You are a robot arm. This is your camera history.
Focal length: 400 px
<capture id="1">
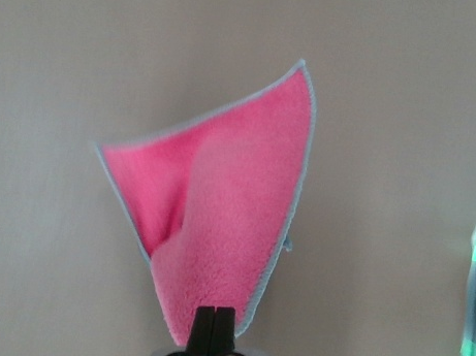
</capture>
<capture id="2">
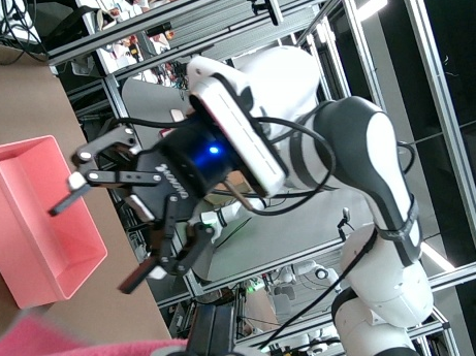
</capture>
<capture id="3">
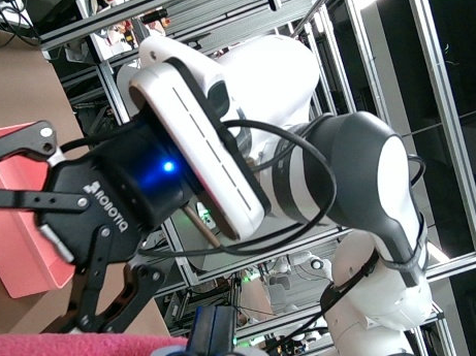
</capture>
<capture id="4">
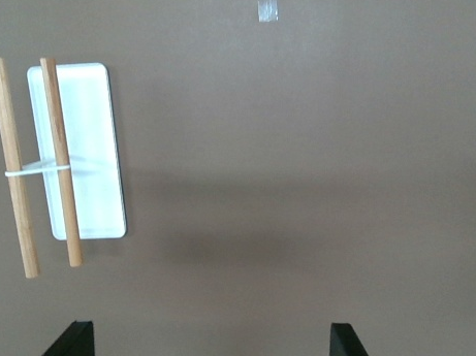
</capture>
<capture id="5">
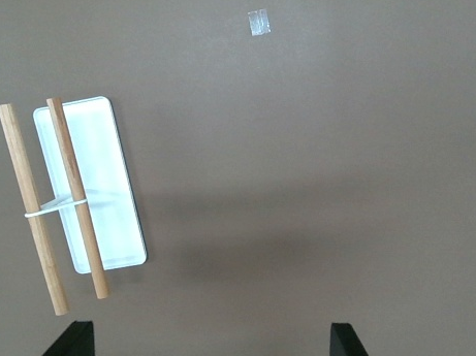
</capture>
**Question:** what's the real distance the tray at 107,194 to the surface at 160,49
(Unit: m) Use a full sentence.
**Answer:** A string stretched from the tray at 107,194 to the surface at 160,49 would measure 0.209 m.

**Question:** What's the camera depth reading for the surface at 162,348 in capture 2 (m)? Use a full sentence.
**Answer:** Measured from the camera, the surface at 162,348 in capture 2 is 0.144 m away.

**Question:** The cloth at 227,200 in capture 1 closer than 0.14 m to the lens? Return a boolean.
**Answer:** false

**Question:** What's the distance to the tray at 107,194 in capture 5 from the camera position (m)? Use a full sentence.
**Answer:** Seen from the camera, the tray at 107,194 in capture 5 lies at a depth of 0.556 m.

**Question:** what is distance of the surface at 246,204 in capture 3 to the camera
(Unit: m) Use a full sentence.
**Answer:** The distance from the camera to the surface at 246,204 in capture 3 comes out to 0.311 m.

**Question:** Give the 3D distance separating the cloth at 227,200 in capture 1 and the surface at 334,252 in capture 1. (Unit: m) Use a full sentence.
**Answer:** As the crow flies, the cloth at 227,200 in capture 1 to the surface at 334,252 in capture 1 is 0.266 m.

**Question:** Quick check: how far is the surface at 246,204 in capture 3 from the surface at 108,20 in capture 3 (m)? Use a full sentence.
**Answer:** The surface at 108,20 in capture 3 lies at a distance from the surface at 246,204 in capture 3 of about 1.163 m.

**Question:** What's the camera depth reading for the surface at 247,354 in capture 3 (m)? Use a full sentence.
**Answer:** Judging by eye, the surface at 247,354 in capture 3 is 0.132 m from the camera.

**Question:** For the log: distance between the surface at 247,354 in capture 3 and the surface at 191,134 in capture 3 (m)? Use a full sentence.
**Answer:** The surface at 247,354 in capture 3 and the surface at 191,134 in capture 3 are 0.191 m apart.

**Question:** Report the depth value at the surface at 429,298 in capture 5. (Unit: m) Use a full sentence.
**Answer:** The scene depth at the surface at 429,298 in capture 5 is 0.579 m.

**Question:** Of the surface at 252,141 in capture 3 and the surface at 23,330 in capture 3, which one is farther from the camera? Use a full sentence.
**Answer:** Comparing the surface at 23,330 in capture 3 with the surface at 252,141 in capture 3, the object at greater depth is the surface at 23,330 in capture 3.

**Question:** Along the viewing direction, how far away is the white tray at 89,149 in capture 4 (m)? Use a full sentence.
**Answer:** The distance between the lens and the white tray at 89,149 in capture 4 is 0.546 m.

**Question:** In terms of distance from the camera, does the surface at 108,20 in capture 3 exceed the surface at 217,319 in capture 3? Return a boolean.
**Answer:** true

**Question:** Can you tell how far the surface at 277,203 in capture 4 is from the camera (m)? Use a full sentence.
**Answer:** Along the camera's viewing axis, the surface at 277,203 in capture 4 is 0.556 m out.

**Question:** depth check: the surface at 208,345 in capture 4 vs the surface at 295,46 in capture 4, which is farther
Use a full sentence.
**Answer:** Seen from the camera, of the surface at 208,345 in capture 4 and the surface at 295,46 in capture 4 the further one is the surface at 208,345 in capture 4.

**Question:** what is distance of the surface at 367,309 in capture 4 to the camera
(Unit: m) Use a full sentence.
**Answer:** Seen from the camera, the surface at 367,309 in capture 4 lies at a depth of 0.586 m.

